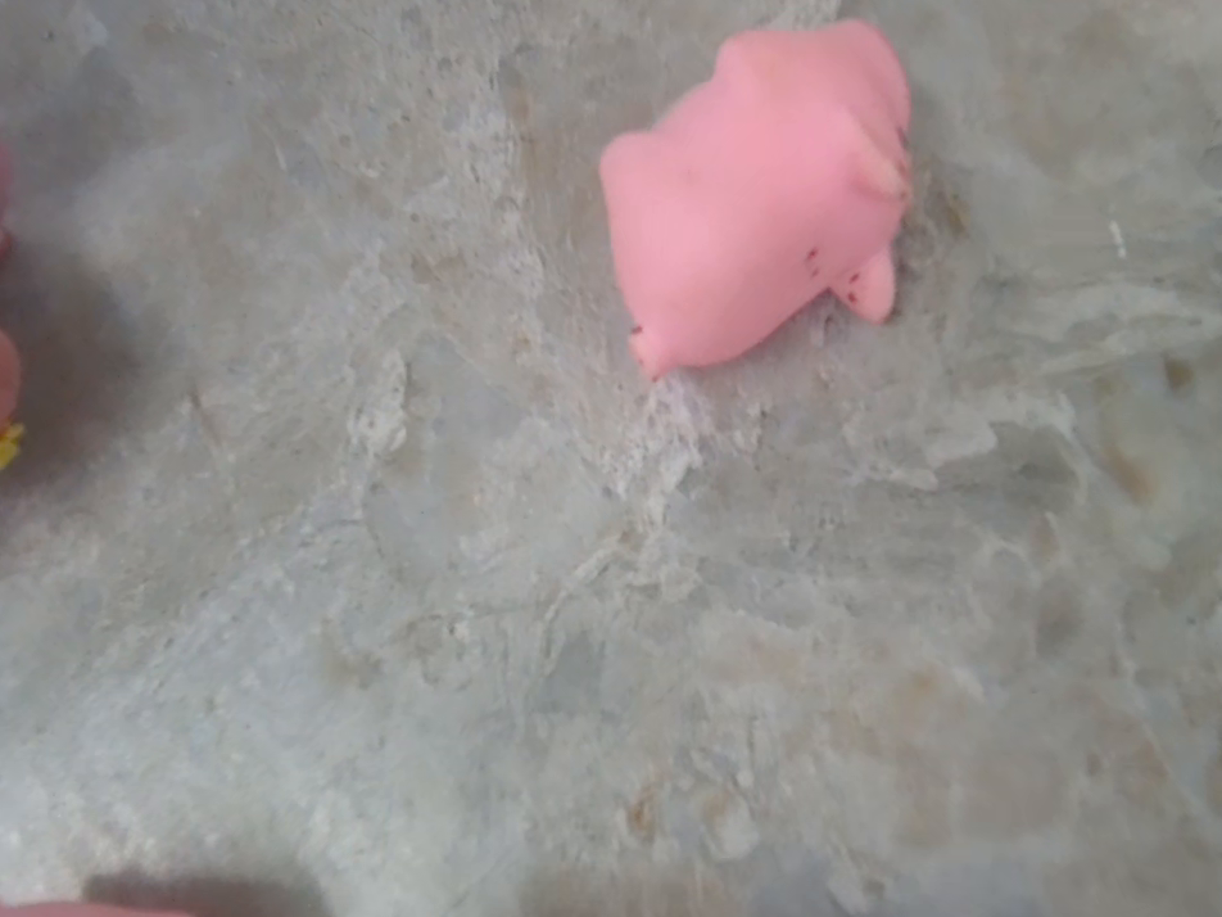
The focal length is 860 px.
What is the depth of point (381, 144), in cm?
13.5
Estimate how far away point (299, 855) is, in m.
0.111
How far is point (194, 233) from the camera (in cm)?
13.1
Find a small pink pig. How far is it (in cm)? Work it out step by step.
Location: (760, 189)
Edges: (610, 224), (908, 159)
Size in the image = √((908 - 610)² + (224 - 159)²) = 305 px
Physical size ≈ 3.8 cm
Depth = focal length × physical size / size in the image = 860 × 3.8 / 305 = 10.7 cm
